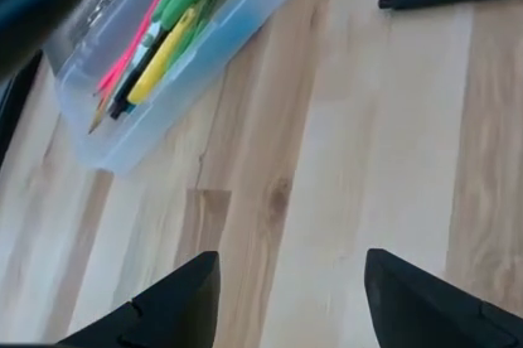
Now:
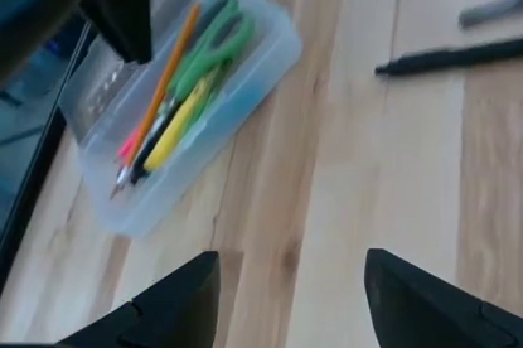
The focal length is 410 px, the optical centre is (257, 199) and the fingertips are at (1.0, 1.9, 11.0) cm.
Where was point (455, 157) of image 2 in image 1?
[458, 96]
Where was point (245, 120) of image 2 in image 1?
[237, 51]
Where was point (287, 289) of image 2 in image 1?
[276, 228]
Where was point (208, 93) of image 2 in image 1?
[197, 23]
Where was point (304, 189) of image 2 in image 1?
[297, 127]
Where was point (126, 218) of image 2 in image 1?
[108, 154]
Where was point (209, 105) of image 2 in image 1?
[198, 35]
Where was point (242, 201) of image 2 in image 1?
[231, 138]
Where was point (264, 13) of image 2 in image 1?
out of view
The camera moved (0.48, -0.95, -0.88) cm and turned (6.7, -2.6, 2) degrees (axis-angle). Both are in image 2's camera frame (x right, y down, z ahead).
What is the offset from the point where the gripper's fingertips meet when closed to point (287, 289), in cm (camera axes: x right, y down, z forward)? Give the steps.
Same point in image 1: (276, 228)
Lens distortion: small
With the camera's turn undone = (276, 228) rotated by (-6.7, 2.6, -2) degrees = (297, 276)
Disparity in y = 276 - 289 = -13 px
Pixels from centre = 276 - 199 = 77 px
Depth = (focal length · move down - pixels from centre · move ahead) / disparity = (410 · (-0.95) - 77 · (-0.88)) / (-13) = (-389.5 - (-67.76)) / (-13) = -321.74 / (-13) = 24.7 cm
Right of the camera = (x - centre x) · depth / focal length = (287 - 257) · 24.7 / 410 = 1.8 cm
Down from the camera = (y - centre y) · depth / focal length = (289 - 199) · 24.7 / 410 = 5.4 cm
Offset = (right, down, depth) - fingertips = (1.8, 5.4, 24.7) - (1.0, 1.9, 11.0) = (0.8, 3.5, 13.7) cm
Would the fingertips close on that exact spot? no
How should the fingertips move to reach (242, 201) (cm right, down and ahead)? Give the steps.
Same point in image 1: (231, 138)
Lens distortion: small
With the camera's turn undone = (231, 138) rotated by (-6.7, 2.6, -2) degrees = (249, 187)
Disparity in y = 187 - 201 = -14 px
Pixels from centre = 187 - 199 = -12 px
Depth = (focal length · move down - pixels from centre · move ahead) / disparity = (410 · (-0.95) - (-12) · (-0.88)) / (-14) = (-389.5 - 10.56) / (-14) = -400.06 / (-14) = 28.6 cm
Right of the camera = (x - centre x) · depth / focal length = (242 - 257) · 28.6 / 410 = -1.0 cm
Down from the camera = (y - centre y) · depth / focal length = (201 - 199) · 28.6 / 410 = 0.1 cm
Offset = (right, down, depth) - fingertips = (-1.0, 0.1, 28.6) - (1.0, 1.9, 11.0) = (-2.0, -1.8, 17.6) cm
Would the fingertips close on that exact spot? no
